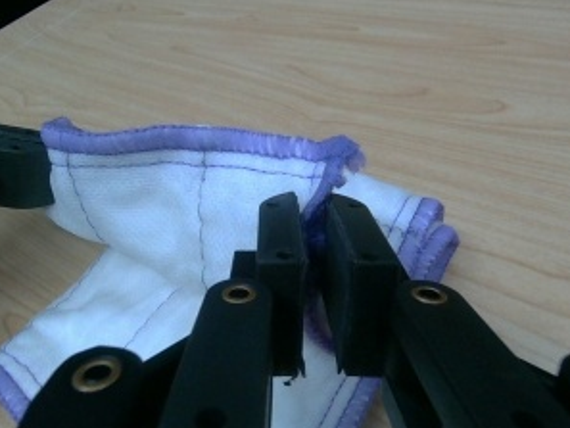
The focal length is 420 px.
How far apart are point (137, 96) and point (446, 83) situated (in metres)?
0.21

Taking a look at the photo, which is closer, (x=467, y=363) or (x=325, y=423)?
(x=467, y=363)

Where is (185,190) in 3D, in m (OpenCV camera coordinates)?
(-0.027, -0.006, 0.113)

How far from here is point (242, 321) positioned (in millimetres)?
63

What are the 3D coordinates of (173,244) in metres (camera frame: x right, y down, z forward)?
(-0.033, 0.009, 0.122)

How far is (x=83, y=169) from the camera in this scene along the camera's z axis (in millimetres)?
129

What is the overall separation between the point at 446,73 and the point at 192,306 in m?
0.20

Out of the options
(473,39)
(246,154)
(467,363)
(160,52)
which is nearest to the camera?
(467,363)

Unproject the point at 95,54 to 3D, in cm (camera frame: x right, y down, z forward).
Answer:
(-17.2, -14.4, 36.8)

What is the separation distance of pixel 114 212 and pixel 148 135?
39 mm

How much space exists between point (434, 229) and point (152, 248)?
0.09 metres

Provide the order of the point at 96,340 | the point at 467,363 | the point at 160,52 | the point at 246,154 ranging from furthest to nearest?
the point at 160,52 > the point at 96,340 > the point at 246,154 > the point at 467,363

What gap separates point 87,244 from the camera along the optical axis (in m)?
0.21

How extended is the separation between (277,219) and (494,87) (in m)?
0.20

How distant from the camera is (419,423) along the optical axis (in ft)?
0.21

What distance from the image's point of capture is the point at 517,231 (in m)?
0.17

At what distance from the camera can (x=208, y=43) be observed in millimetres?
339

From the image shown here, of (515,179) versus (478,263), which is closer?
(478,263)

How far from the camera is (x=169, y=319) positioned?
6.46 inches

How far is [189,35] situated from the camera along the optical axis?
1.166 ft

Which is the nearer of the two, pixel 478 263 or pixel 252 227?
pixel 252 227

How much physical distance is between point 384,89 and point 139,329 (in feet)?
0.63

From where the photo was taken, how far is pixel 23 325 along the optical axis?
0.19m
